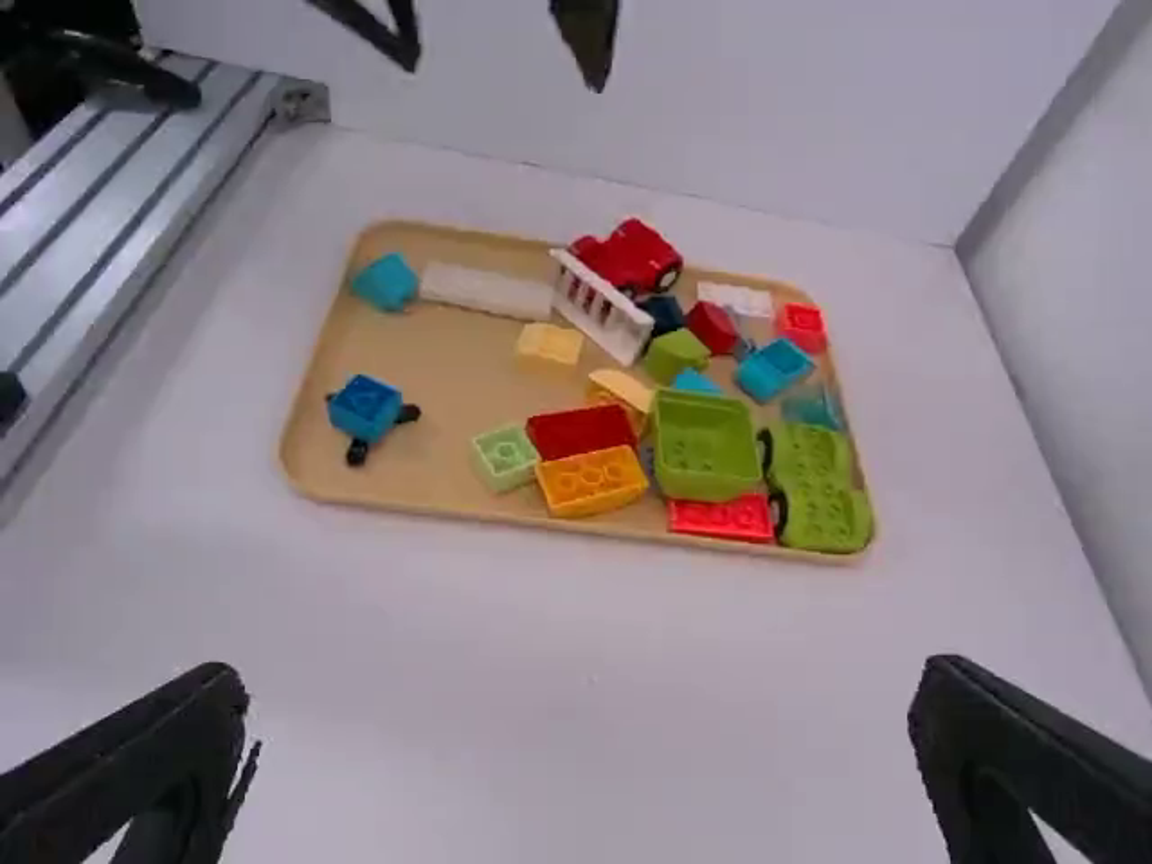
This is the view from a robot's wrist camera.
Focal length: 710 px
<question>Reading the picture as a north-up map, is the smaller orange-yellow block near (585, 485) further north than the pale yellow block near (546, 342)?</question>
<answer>No</answer>
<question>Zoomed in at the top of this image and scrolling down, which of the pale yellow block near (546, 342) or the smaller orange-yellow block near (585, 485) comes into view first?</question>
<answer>The pale yellow block</answer>
